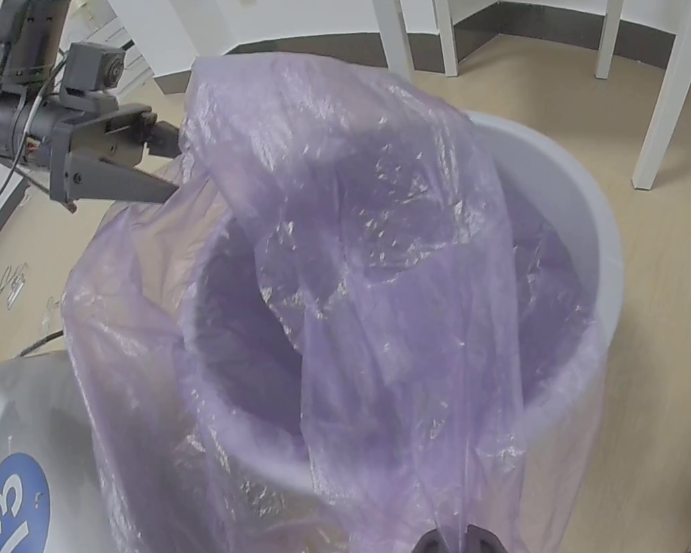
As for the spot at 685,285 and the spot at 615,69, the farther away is the spot at 615,69.
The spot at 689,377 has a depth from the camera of 24 centimeters.
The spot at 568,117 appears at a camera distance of 53 centimeters.
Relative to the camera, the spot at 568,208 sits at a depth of 16 centimeters.
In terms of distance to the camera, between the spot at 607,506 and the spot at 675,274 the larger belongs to the spot at 675,274.
